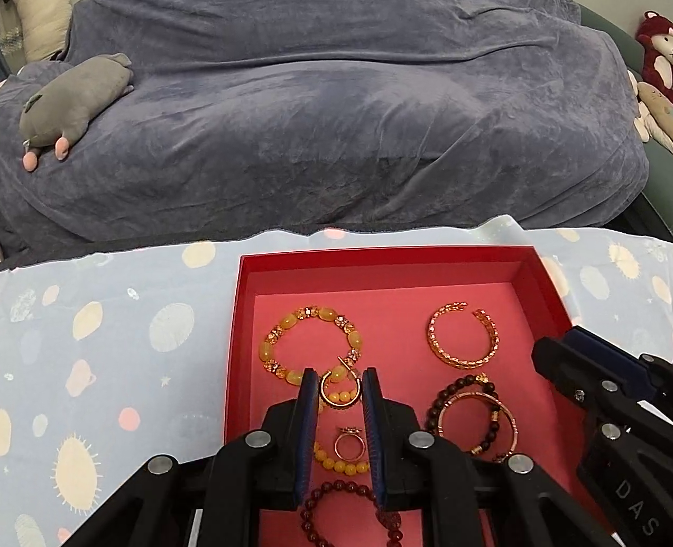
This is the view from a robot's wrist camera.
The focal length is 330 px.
### What's the spatial distance between the patterned cloth at (74, 351) and pixel (192, 116)?
23.5 inches

### Tell me how far into the scene pixel (378, 51) sits, measured from the camera.
32.3 inches

### Is pixel (97, 88) more in the foreground than the patterned cloth at (74, 351)?
no

### Okay, pixel (192, 116) versus the red tray at (540, 280): which one's closer to the camera?
the red tray at (540, 280)

